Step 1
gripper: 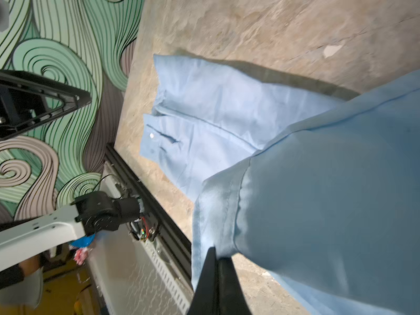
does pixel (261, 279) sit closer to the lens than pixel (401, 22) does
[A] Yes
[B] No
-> [B] No
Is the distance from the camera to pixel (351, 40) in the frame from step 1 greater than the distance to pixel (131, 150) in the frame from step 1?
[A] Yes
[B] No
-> [B] No
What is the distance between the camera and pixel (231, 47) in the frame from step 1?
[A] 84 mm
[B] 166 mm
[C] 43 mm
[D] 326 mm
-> [D] 326 mm
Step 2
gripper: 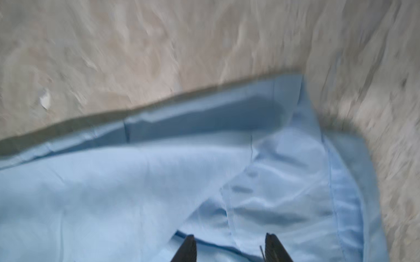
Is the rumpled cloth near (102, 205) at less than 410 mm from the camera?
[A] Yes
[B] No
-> [A] Yes
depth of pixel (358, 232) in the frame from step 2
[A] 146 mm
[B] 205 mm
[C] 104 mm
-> [A] 146 mm
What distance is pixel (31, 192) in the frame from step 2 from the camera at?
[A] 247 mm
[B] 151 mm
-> [A] 247 mm
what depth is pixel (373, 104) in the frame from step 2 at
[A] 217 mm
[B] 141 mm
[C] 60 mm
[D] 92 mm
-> [B] 141 mm
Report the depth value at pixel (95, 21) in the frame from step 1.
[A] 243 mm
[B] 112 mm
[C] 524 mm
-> [C] 524 mm
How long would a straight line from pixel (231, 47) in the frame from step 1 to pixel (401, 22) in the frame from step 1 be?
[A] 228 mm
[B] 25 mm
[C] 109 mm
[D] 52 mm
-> [A] 228 mm
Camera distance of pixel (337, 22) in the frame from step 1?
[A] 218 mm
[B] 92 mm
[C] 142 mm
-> [A] 218 mm
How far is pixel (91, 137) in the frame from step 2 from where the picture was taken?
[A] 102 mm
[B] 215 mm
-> [B] 215 mm
